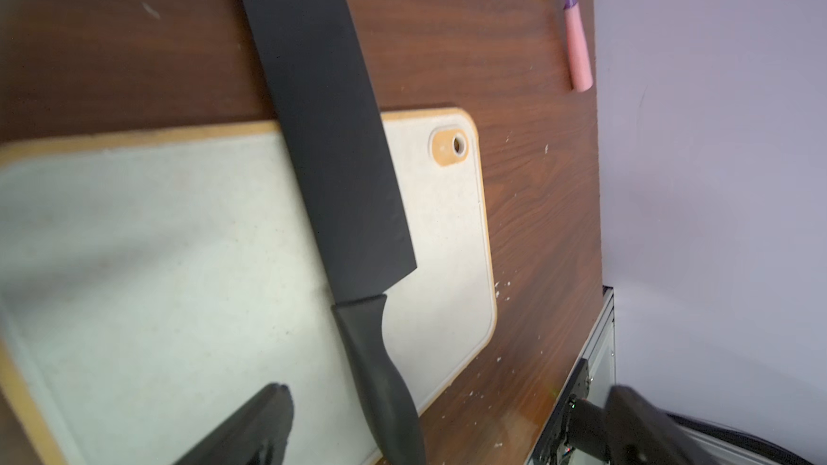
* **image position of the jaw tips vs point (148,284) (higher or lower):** Lower
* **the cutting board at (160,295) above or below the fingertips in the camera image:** Above
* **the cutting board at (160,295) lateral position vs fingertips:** Left 10.9 cm
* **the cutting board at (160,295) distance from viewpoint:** 12.0 cm
